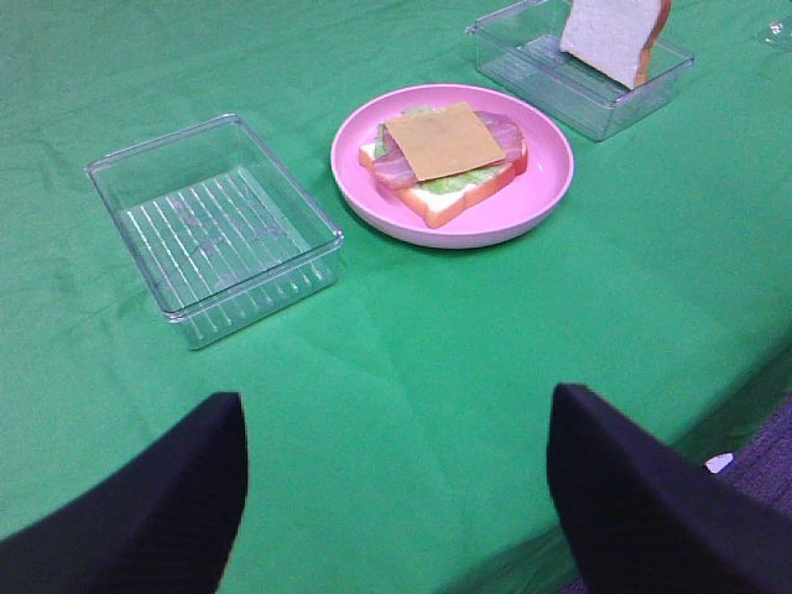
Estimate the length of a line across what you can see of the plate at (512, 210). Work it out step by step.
Physical size ≈ 20.8 cm
Opposite edges: (332, 166), (573, 166)
Size in pixels = 573 − 332 = 241 px
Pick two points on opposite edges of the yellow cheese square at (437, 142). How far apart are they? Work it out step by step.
Physical size ≈ 8.0 cm
Opposite edges: (403, 151), (487, 130)
Size in pixels = √((487 − 403)² + (151 − 130)²) = 87 px
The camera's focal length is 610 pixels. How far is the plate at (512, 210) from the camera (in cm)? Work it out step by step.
Distance = focal length × physical size ÷ size in pixels = 610 × 20.8 ÷ 241 = 52.6 cm
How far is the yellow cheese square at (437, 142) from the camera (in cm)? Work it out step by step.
Distance = focal length × physical size ÷ size in pixels = 610 × 8.0 ÷ 87 = 56.1 cm
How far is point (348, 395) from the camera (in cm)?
41.0
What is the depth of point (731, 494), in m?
0.08
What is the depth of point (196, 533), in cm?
9.4
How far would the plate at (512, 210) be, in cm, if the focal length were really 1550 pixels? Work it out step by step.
Distance = focal length × physical size ÷ size in pixels = 1550 × 20.8 ÷ 241 = 133.8 cm
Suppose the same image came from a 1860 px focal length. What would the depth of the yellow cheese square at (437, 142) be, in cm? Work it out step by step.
Distance = focal length × physical size ÷ size in pixels = 1860 × 8.0 ÷ 87 = 171.0 cm
